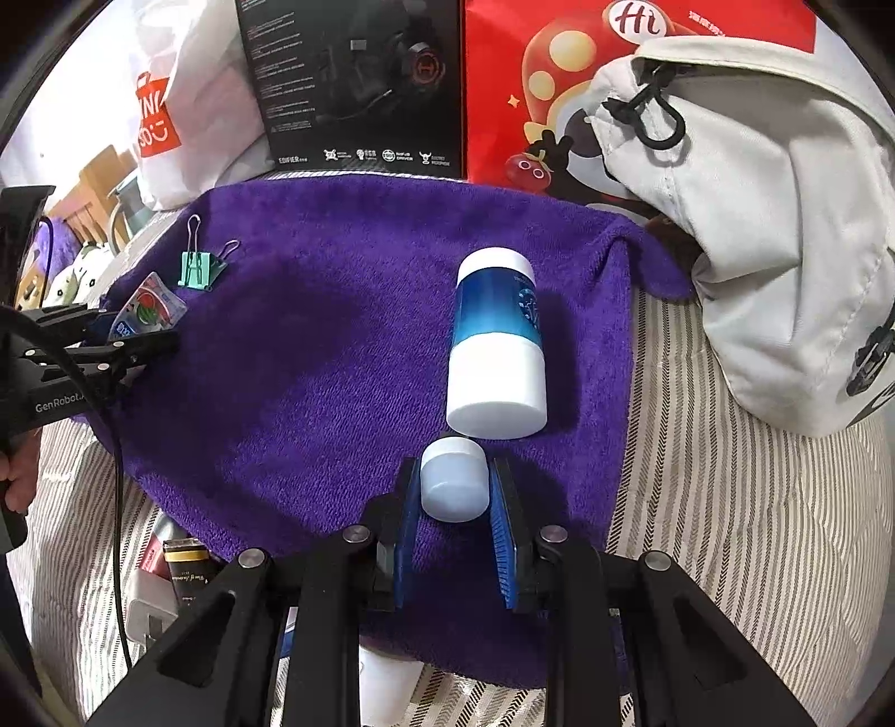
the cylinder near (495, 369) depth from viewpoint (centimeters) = 11.0
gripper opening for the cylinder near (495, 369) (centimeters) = 3.2
